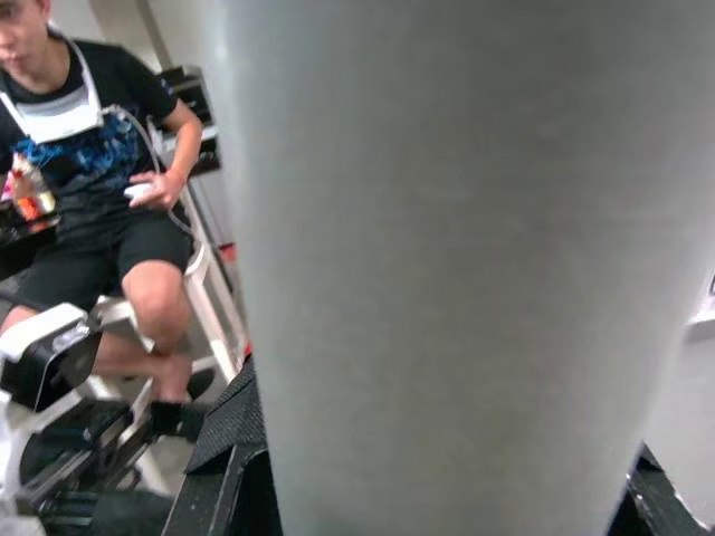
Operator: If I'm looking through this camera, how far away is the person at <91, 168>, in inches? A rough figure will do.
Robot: Maybe 45 inches.
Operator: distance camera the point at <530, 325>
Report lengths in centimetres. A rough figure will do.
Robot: Roughly 5 centimetres.
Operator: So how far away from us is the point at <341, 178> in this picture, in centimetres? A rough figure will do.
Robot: The camera is 5 centimetres from the point at <341, 178>.
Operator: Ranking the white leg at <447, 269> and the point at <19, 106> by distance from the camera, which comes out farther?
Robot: The farther one is the point at <19, 106>.
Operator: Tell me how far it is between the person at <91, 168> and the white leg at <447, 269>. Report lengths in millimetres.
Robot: Best guess: 1313 millimetres.
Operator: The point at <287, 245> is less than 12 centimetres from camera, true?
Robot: yes
